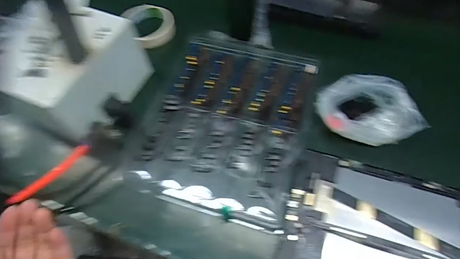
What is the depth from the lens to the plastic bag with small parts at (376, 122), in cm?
37.9
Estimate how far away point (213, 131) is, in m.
0.414
